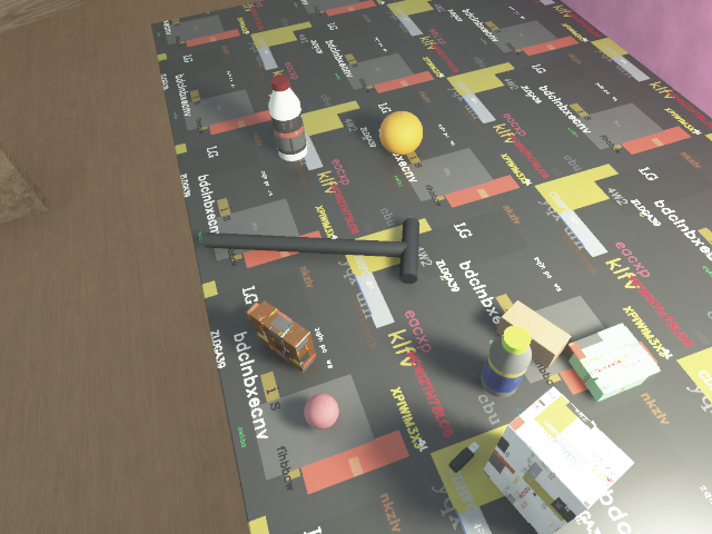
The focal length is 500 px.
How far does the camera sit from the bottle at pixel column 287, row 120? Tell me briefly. Looks like 34.2 in.
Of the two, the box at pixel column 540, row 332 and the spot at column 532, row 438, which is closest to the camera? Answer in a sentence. The closer one is the spot at column 532, row 438.
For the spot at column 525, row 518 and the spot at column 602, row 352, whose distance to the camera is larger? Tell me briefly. The spot at column 602, row 352, I'd say.
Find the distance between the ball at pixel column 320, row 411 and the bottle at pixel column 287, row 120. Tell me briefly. approx 19.9 in
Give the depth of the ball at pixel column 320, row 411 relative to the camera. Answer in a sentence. It's roughly 23.8 in from the lens.
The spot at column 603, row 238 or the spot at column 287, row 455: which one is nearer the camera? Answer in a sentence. I'd say the spot at column 287, row 455.
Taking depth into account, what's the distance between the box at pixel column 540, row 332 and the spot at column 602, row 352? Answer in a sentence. I get 3.3 in.
